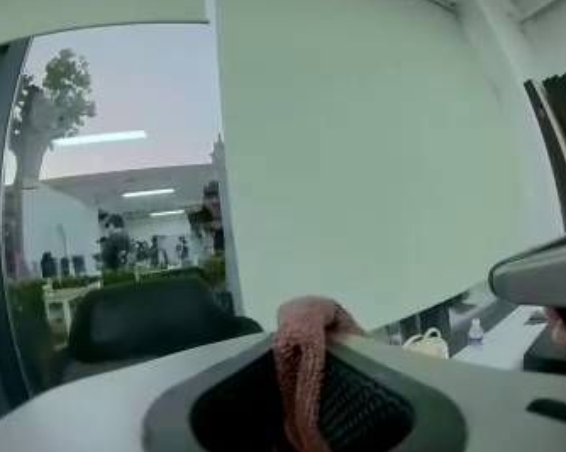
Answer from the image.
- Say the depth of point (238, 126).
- Approx. 758 millimeters.
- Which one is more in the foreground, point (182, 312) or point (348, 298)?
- Point (182, 312).
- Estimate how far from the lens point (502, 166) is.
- Approx. 1160 millimeters.
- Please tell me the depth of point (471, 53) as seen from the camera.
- Approx. 1251 millimeters.
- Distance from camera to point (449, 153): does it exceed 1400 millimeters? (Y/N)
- N.
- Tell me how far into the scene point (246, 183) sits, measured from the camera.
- Approx. 750 millimeters.
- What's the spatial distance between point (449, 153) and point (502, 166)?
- Approx. 502 millimeters.
